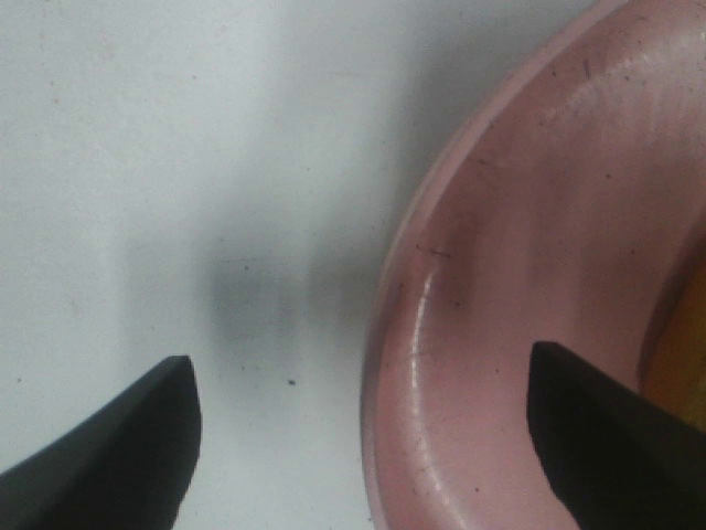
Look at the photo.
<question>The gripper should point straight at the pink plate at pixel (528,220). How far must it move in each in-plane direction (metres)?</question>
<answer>Right by 0.047 m / up by 0.026 m</answer>
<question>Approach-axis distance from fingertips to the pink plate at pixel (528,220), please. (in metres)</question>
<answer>0.037 m</answer>
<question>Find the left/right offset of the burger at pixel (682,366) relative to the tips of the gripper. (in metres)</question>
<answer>Right by 0.084 m</answer>
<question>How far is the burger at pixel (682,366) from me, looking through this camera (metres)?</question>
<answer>0.142 m</answer>
